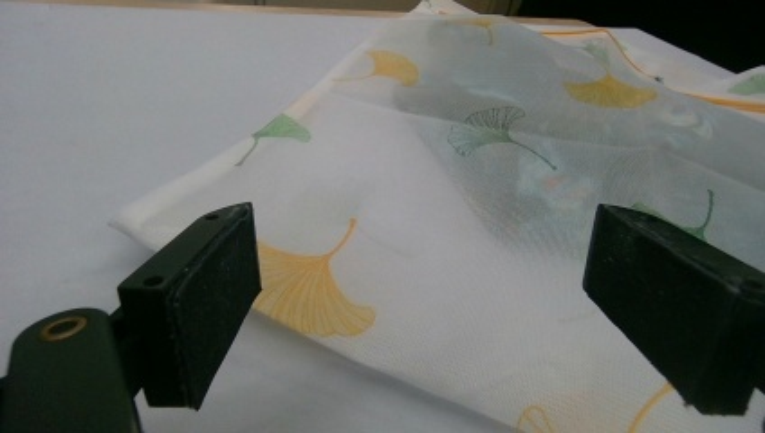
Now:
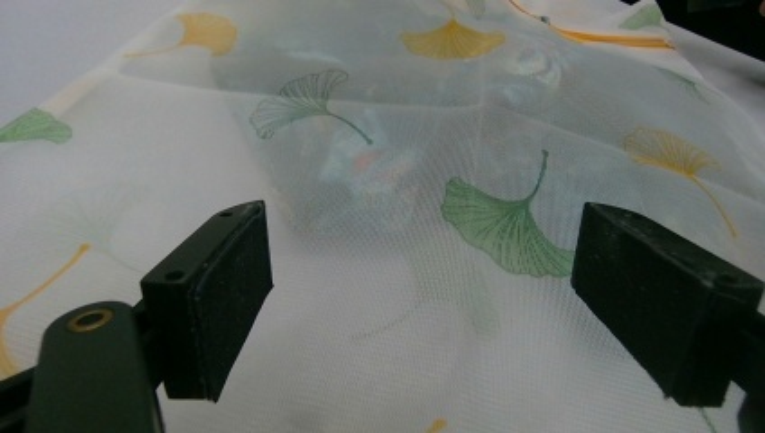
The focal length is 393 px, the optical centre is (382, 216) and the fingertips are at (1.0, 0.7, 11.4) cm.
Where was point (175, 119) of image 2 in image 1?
[383, 133]
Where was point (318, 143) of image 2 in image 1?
[509, 164]
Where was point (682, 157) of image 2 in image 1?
out of view
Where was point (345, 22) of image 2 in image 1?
[511, 69]
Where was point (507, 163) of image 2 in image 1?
[678, 197]
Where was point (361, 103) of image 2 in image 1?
[538, 136]
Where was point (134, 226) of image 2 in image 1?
[372, 211]
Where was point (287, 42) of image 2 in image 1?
[464, 80]
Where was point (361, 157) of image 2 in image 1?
[549, 179]
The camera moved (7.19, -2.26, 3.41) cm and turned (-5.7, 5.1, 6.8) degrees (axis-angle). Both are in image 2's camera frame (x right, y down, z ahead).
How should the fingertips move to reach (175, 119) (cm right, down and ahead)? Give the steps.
Same point in image 1: (383, 133)
Lens distortion: small
With the camera's turn undone = (383, 133) rotated by (5.7, -5.1, -6.8) degrees = (335, 93)
Shift in x = 335 - 175 = 160 px
Pixels from centre = 335 - 382 = -47 px
Depth = (focal length · move right - pixels from centre · move ahead) / shift = (393 · 7.19 - (-47) · 3.41) / 160 = (2825.67 - (-160.27)) / 160 = 2985.94 / 160 = 18.7 cm
Right of the camera = (x - centre x) · depth / focal length = (175 - 382) · 18.7 / 393 = -9.8 cm
Down from the camera = (y - centre y) · depth / focal length = (119 - 216) · 18.7 / 393 = -4.6 cm
From the fingertips = (right, down, depth) - fingertips = (-9.8, -4.6, 18.7) - (1.0, 0.7, 11.4) = (-10.8, -5.3, 7.3) cm
Between the fingers? no
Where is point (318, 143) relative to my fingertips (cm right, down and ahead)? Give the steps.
Same point in image 1: (509, 164)
Lens distortion: small
With the camera's turn undone = (509, 164) rotated by (5.7, -5.1, -6.8) degrees = (464, 113)
Shift in x = 464 - 318 = 146 px
Pixels from centre = 464 - 382 = 82 px
Depth = (focal length · move right - pixels from centre · move ahead) / shift = (393 · 7.19 - 82 · 3.41) / 146 = (2825.67 - 279.62) / 146 = 2546.05 / 146 = 17.4 cm
Right of the camera = (x - centre x) · depth / focal length = (318 - 382) · 17.4 / 393 = -2.8 cm
Down from the camera = (y - centre y) · depth / focal length = (143 - 216) · 17.4 / 393 = -3.2 cm
From the fingertips = (right, down, depth) - fingertips = (-2.8, -3.2, 17.4) - (1.0, 0.7, 11.4) = (-3.8, -3.9, 6.0) cm
Between the fingers? no
